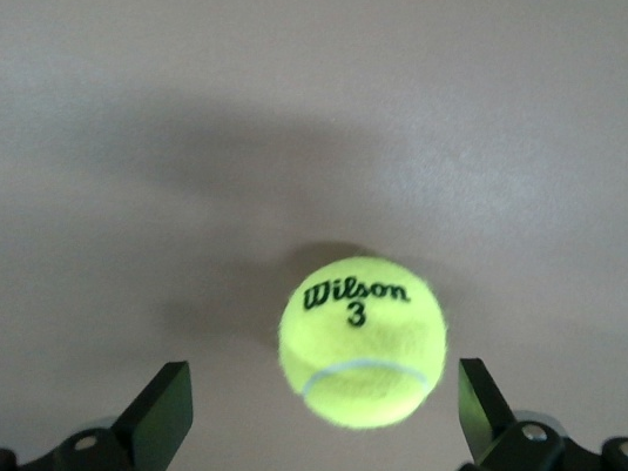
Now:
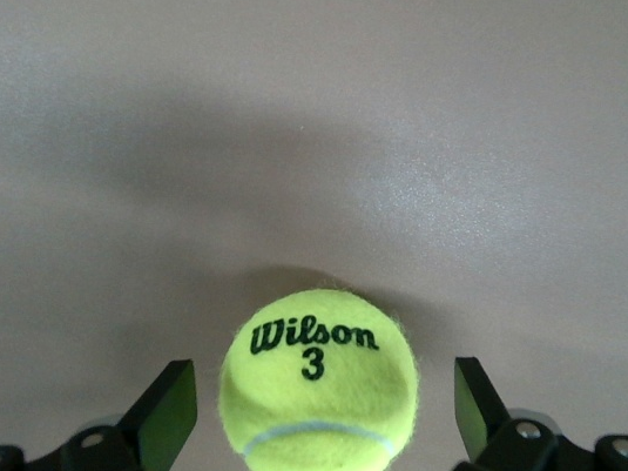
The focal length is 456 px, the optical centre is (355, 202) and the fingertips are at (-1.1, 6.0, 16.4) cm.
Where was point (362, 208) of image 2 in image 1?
[389, 187]
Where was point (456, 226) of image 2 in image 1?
[473, 198]
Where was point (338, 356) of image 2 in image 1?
[377, 307]
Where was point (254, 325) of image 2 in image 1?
[305, 288]
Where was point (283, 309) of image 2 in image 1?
[328, 273]
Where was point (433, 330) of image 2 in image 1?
[458, 290]
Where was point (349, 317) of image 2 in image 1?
[384, 276]
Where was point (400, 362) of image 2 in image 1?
[430, 311]
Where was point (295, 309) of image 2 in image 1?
[338, 272]
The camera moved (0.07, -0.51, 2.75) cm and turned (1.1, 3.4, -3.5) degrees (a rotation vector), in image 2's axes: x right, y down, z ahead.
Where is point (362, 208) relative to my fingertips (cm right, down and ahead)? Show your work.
In image 1: (389, 187)
Lens distortion: small
Corrected for the turn = (389, 187) rotated by (-1.1, -3.4, 3.5) degrees = (362, 197)
Parallax in y = 197 - 208 = -11 px
Pixels from centre = 197 - 202 = -5 px
Depth = (focal length * move down - pixels from centre * move ahead) / parallax = (456 * (-0.51) - (-5) * 2.75) / (-11) = (-232.56 - (-13.75)) / (-11) = -218.81 / (-11) = 19.9 cm
Right of the camera = (x - centre x) * depth / focal length = (362 - 355) * 19.9 / 456 = 0.3 cm
Down from the camera = (y - centre y) * depth / focal length = (208 - 202) * 19.9 / 456 = 0.3 cm
From the fingertips = (right, down, depth) - fingertips = (0.3, 0.3, 19.9) - (-1.1, 6.0, 16.4) = (1.4, -5.7, 3.5) cm
Between the fingers? no
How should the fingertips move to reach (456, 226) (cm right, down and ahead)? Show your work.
In image 1: (473, 198)
Lens distortion: small
Corrected for the turn = (473, 198) rotated by (-1.1, -3.4, 3.5) degrees = (444, 213)
Parallax in y = 213 - 226 = -13 px
Pixels from centre = 213 - 202 = 11 px
Depth = (focal length * move down - pixels from centre * move ahead) / parallax = (456 * (-0.51) - 11 * 2.75) / (-13) = (-232.56 - 30.25) / (-13) = -262.81 / (-13) = 20.2 cm
Right of the camera = (x - centre x) * depth / focal length = (456 - 355) * 20.2 / 456 = 4.5 cm
Down from the camera = (y - centre y) * depth / focal length = (226 - 202) * 20.2 / 456 = 1.1 cm
From the fingertips = (right, down, depth) - fingertips = (4.5, 1.1, 20.2) - (-1.1, 6.0, 16.4) = (5.6, -4.9, 3.8) cm
Between the fingers? no
